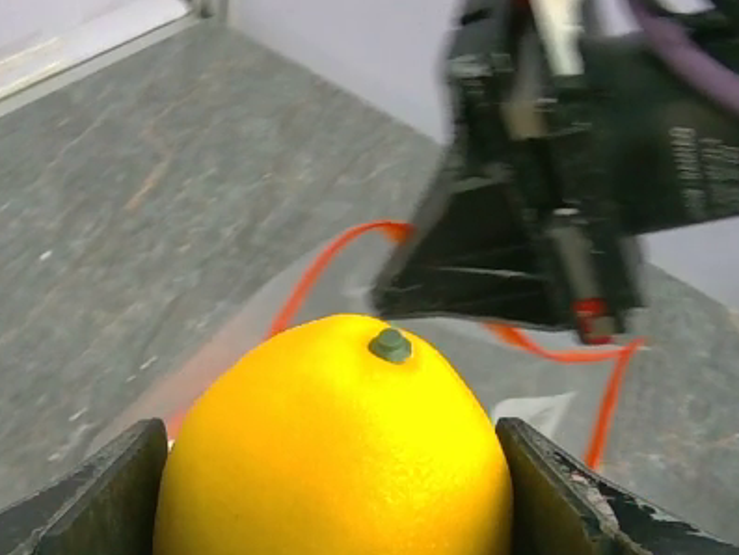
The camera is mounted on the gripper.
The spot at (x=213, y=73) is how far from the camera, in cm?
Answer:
I'd say 76.5 cm.
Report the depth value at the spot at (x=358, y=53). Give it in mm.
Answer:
Roughly 803 mm from the viewpoint.
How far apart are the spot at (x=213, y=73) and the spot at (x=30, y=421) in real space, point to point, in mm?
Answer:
That's roughly 434 mm.
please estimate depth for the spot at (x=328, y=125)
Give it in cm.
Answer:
Somewhere near 74.3 cm.
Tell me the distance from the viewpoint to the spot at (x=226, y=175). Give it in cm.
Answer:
Its depth is about 66.1 cm.
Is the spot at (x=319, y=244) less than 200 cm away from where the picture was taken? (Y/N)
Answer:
Y
